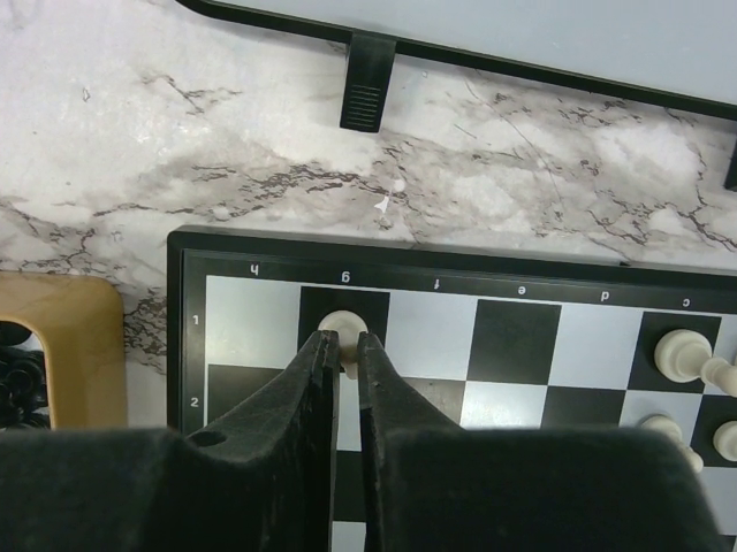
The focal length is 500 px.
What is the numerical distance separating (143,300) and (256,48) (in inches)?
4.01

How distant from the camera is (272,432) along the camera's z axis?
75 millimetres

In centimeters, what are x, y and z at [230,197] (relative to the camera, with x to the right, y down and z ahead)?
(-5.1, -2.9, 18.4)

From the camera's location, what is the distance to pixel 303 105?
179 mm

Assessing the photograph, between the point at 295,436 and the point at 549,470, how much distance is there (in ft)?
0.17

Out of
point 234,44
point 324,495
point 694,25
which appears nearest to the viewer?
point 324,495

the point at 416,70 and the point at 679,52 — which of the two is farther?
the point at 416,70

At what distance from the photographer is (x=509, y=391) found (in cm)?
18.9

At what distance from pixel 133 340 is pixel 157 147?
0.245 ft

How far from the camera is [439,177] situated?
0.19 m

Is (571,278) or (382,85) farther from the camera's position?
(571,278)

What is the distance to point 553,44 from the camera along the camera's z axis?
0.484ft

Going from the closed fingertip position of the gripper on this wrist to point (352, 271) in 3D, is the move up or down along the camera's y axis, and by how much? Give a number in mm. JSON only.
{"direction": "up", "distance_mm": 21}

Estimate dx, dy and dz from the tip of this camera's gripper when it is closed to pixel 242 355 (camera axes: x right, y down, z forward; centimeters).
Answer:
(-3.9, 0.9, 3.1)

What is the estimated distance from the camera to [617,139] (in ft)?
0.62

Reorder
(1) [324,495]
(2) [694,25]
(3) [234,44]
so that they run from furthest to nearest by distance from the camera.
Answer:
1. (3) [234,44]
2. (2) [694,25]
3. (1) [324,495]

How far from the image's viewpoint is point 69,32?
0.17m

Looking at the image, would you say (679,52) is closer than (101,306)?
Yes

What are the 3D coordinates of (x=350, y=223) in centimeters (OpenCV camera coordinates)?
(-0.7, -2.0, 18.9)

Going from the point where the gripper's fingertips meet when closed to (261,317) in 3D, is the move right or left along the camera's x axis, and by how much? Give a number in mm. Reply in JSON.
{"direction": "left", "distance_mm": 32}

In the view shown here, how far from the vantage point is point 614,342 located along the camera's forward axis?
0.614 ft

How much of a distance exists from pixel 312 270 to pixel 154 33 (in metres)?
0.10

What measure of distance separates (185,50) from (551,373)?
0.578 ft

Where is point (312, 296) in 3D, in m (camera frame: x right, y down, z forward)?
(-0.020, 0.007, 0.177)

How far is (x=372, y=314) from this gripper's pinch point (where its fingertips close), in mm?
32

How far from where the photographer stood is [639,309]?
0.18 metres

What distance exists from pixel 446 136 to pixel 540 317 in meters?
0.07
